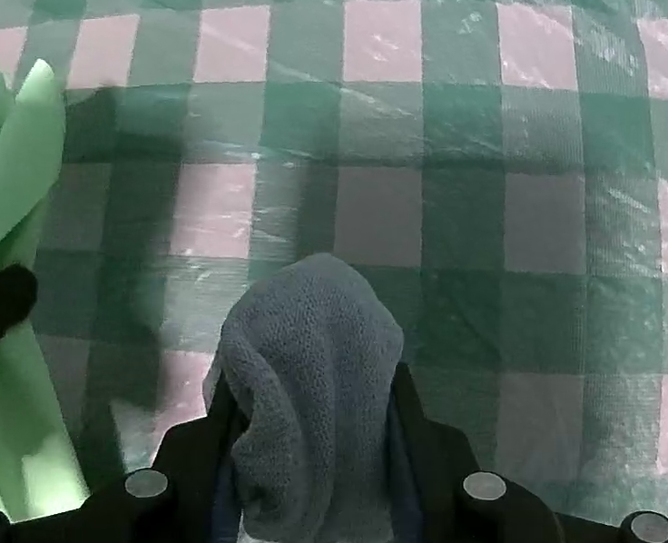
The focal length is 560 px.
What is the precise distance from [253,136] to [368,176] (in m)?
0.046

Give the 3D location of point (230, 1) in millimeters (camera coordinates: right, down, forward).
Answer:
(-42, -111, 208)

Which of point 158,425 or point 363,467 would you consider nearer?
point 363,467

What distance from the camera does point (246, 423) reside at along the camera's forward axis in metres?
0.100

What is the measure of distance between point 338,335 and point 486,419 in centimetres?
9.8

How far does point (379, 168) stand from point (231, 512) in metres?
0.138

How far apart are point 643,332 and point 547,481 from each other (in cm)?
6.0

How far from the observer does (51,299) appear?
0.199 m

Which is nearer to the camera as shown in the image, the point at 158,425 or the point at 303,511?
the point at 303,511

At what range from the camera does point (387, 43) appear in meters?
0.199

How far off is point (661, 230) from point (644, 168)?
23 mm

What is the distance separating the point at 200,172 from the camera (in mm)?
203

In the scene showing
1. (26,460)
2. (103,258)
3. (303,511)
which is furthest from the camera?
(103,258)

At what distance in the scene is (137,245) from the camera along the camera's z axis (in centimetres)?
20.0

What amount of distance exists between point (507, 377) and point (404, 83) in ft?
0.363

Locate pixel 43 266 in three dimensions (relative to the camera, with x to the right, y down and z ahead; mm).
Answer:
(-115, -1, 201)

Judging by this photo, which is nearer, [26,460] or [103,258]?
[26,460]

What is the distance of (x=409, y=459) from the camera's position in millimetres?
87

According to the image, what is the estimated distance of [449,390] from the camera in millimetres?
180

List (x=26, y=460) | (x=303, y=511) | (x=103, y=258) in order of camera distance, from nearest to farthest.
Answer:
(x=303, y=511), (x=26, y=460), (x=103, y=258)

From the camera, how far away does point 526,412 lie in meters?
0.175

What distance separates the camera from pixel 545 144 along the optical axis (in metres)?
0.188

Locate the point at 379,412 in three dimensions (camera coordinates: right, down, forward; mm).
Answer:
(8, 26, 100)
